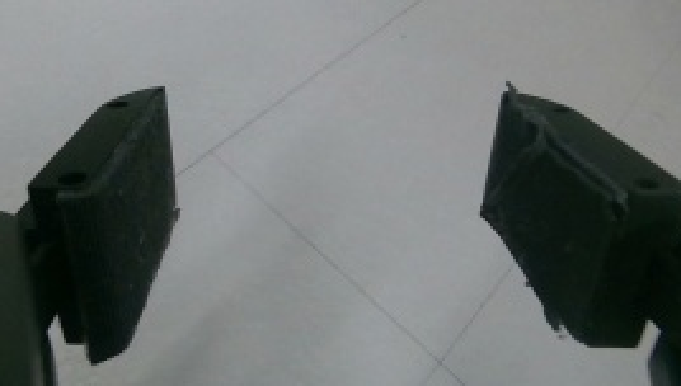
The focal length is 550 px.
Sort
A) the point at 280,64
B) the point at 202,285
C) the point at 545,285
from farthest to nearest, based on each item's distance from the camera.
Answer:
the point at 280,64, the point at 202,285, the point at 545,285

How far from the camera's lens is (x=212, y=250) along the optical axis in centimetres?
15.6

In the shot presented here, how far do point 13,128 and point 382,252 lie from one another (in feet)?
0.389

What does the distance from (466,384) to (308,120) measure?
95 mm

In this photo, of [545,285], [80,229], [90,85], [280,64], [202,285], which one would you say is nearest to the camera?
[80,229]

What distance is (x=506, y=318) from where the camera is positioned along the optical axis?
16.6 cm

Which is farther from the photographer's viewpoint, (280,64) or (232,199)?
(280,64)

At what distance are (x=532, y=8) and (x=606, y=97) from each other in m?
0.051

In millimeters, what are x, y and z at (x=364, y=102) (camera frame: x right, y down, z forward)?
(8, -32, 196)

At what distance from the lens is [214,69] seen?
0.621 feet

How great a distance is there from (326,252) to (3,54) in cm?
12.5

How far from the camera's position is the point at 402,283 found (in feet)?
0.539

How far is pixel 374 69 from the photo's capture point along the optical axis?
0.675ft

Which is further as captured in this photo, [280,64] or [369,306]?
[280,64]

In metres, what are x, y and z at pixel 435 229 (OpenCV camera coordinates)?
(0.029, 0.011, 0.176)

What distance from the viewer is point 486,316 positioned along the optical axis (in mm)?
165

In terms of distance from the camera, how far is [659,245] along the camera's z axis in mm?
82

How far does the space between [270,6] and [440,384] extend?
0.485ft

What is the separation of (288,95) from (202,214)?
55 millimetres

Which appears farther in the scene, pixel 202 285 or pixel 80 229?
pixel 202 285

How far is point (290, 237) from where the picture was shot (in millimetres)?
163

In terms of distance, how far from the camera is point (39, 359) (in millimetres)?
59

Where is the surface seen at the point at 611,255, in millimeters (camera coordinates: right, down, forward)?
(38, 9, 81)
